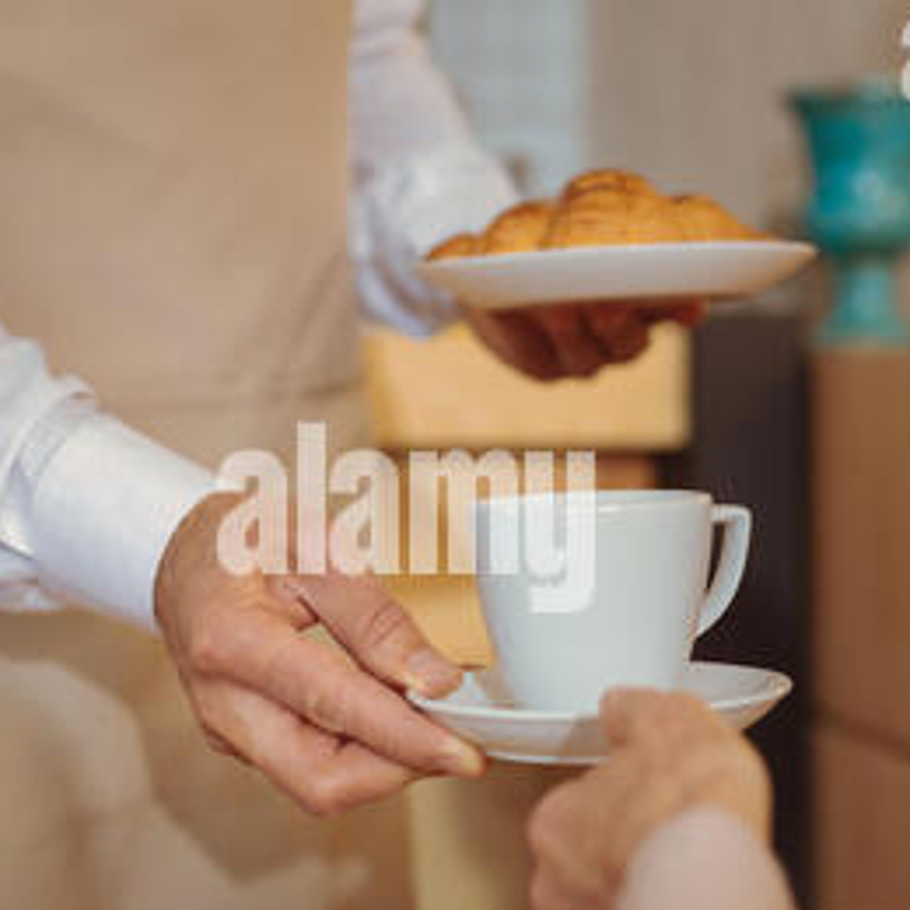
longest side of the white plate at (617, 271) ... 17 cm
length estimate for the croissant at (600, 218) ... 16 cm
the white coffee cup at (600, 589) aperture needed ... 10 cm
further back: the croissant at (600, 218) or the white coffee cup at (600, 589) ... The croissant
